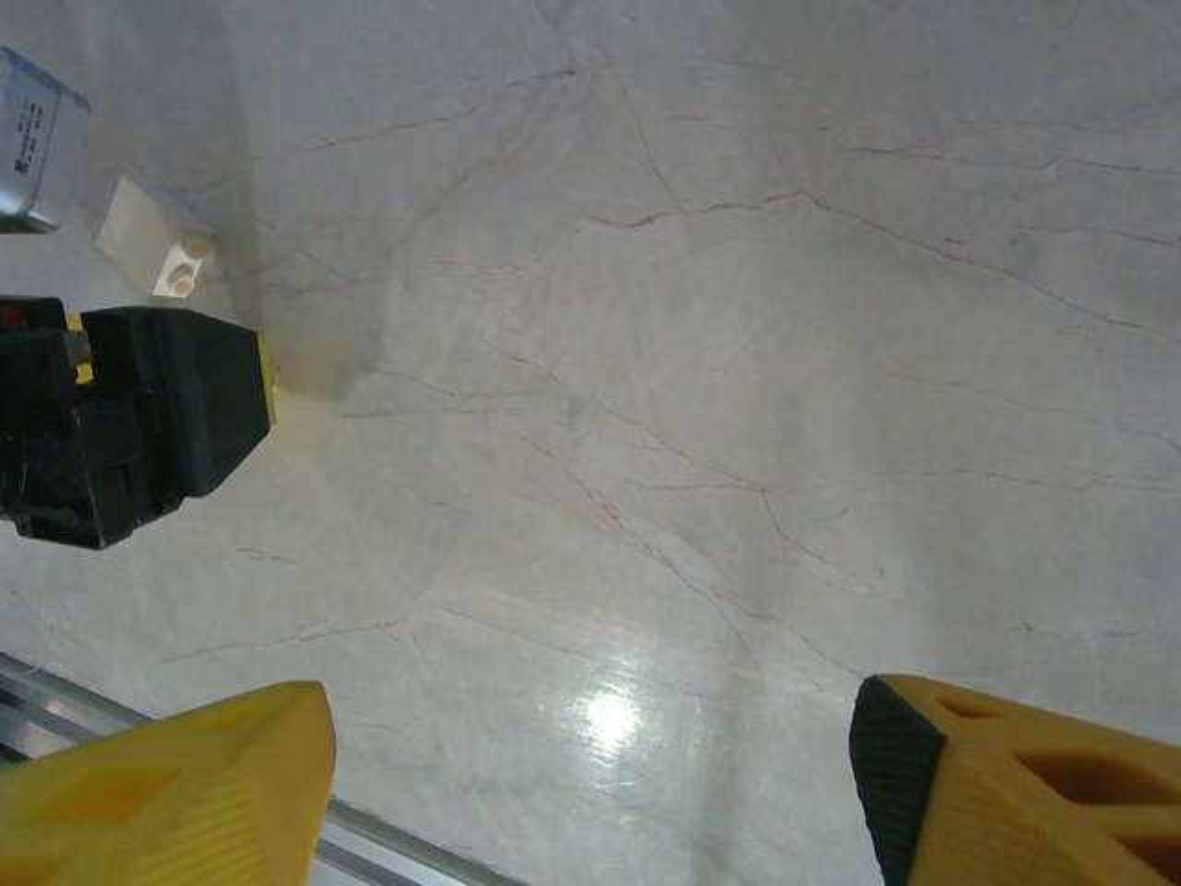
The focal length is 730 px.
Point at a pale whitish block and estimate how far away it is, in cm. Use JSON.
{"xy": [157, 240], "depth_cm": 29.4}
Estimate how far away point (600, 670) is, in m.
0.24
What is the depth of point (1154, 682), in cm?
18.5
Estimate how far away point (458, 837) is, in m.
0.27
